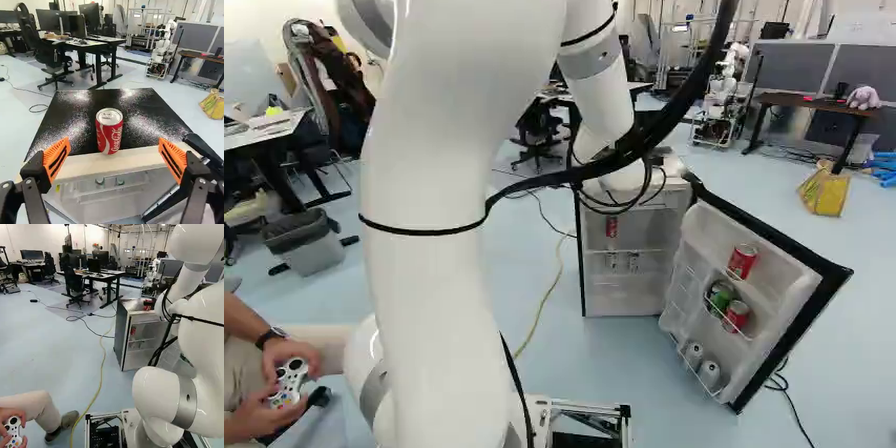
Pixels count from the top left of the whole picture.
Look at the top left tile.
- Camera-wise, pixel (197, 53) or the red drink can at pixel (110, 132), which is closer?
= red drink can at pixel (110, 132)
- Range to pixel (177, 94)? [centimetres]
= 227.9
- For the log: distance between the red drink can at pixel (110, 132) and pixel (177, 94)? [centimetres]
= 249.7
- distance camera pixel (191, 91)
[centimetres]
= 242.6
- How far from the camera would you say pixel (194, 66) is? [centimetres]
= 270.1
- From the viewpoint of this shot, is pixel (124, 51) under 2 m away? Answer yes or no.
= No
